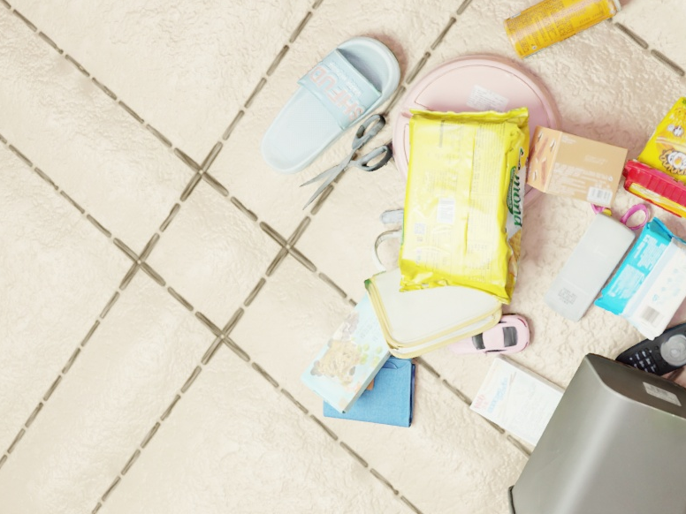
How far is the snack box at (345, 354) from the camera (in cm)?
110.7
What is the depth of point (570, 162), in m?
0.984
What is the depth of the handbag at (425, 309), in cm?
109.2
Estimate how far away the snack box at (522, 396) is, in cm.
110.4
